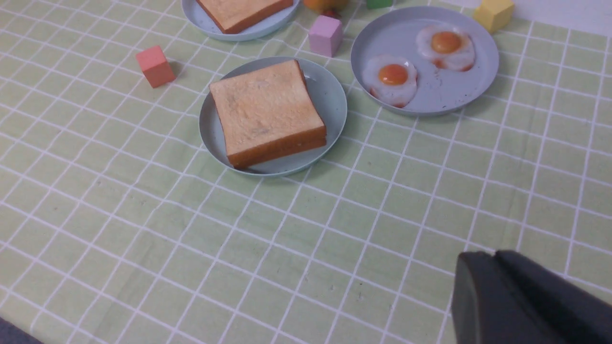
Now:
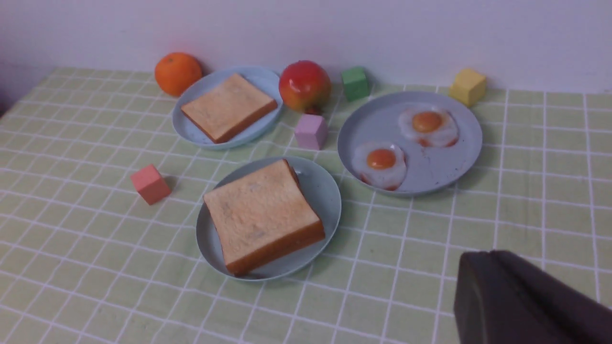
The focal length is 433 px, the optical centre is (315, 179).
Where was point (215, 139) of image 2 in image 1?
[224, 29]
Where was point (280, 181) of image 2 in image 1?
[289, 81]
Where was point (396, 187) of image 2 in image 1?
[403, 105]
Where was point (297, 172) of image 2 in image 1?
[306, 76]
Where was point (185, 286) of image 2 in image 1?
[185, 171]
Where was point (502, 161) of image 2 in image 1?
[512, 93]
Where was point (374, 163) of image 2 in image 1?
[385, 78]
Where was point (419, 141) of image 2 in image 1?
[434, 62]
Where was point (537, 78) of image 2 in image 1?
[565, 13]
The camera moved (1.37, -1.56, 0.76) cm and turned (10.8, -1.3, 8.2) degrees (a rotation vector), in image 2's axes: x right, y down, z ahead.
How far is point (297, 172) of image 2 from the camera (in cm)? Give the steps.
Match in image 1: (306, 76)
Lens distortion: small
With the camera's turn undone = (306, 76) rotated by (-10.8, 1.3, -8.2) degrees = (307, 161)
Shift in y = 161 - 172 = -11 px
Pixels from centre = 161 - 179 = -18 px
Depth = (focal length × move down - pixels from centre × move ahead) / shift = (433 × (-1.56) - (-18) × 0.76) / (-11) = (-675.48 - (-13.68)) / (-11) = -661.8 / (-11) = 60.2 cm
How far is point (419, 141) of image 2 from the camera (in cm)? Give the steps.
Match in image 1: (434, 62)
Lens distortion: small
With the camera's turn undone = (434, 62) rotated by (-10.8, 1.3, -8.2) degrees = (429, 130)
Shift in y = 130 - 141 = -11 px
Pixels from centre = 130 - 179 = -49 px
Depth = (focal length × move down - pixels from centre × move ahead) / shift = (433 × (-1.56) - (-49) × 0.76) / (-11) = (-675.48 - (-37.24)) / (-11) = -638.24 / (-11) = 58.0 cm
